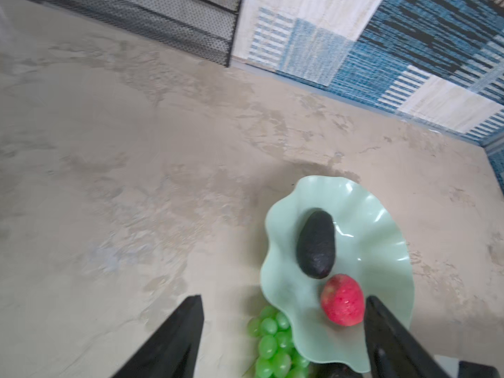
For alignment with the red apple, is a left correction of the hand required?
no
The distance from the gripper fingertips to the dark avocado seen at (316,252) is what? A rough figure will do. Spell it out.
twenty-three centimetres
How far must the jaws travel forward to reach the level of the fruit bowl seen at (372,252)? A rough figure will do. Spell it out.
twenty-two centimetres
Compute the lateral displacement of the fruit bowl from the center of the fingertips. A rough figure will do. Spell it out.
fifteen centimetres to the right
